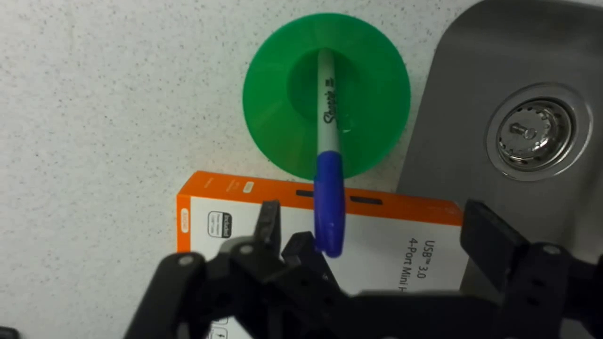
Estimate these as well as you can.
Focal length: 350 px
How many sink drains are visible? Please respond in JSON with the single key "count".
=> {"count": 1}
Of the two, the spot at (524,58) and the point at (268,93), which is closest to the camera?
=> the point at (268,93)
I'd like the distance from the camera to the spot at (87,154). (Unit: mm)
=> 262 mm
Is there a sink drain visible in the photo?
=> Yes, there is.
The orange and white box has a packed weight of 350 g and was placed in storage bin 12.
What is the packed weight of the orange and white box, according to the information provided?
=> The packed weight of the orange and white box is 350 g.
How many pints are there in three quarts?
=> There are six pints in three quarts.
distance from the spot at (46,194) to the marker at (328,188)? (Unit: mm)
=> 246 mm
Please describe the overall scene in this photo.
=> The photo looks down on a pale speckled countertop beside a metal sink. A marker lies across a round green object and an orange and white box, while dark gripper parts appear along the lower edge.
